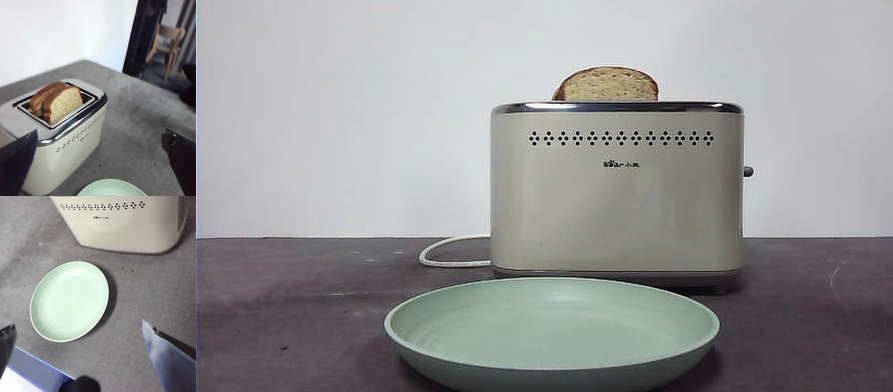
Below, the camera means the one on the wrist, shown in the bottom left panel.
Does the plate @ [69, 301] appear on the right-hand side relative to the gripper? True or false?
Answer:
False.
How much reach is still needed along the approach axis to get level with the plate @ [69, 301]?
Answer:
279 millimeters.
